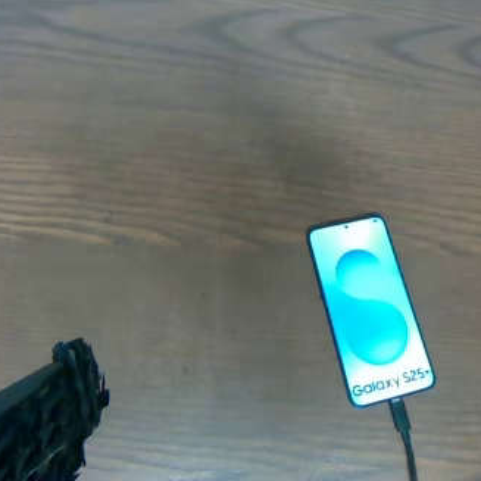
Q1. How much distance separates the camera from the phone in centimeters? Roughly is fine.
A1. 42 cm

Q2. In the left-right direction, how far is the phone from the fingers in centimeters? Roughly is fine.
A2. 6 cm to the right

